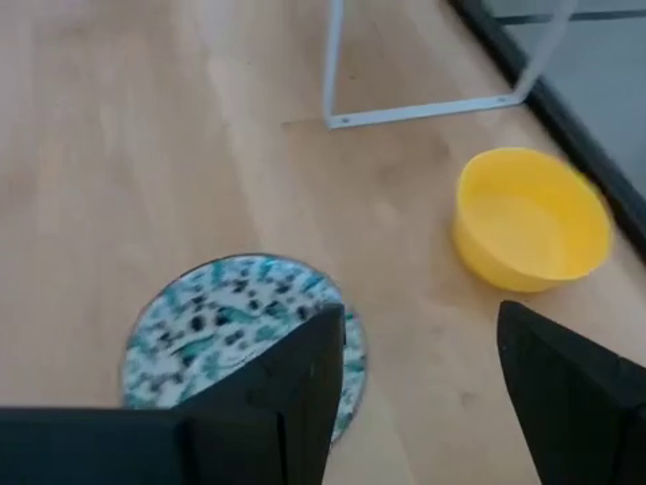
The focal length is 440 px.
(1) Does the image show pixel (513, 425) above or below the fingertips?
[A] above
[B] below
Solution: B
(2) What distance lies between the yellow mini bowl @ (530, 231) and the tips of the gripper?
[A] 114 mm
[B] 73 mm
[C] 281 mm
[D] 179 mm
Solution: C
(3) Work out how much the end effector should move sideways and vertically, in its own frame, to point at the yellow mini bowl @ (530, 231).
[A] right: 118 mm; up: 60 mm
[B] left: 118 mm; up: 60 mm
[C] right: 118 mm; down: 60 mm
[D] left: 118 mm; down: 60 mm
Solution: C
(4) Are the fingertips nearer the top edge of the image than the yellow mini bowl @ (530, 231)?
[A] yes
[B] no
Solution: B
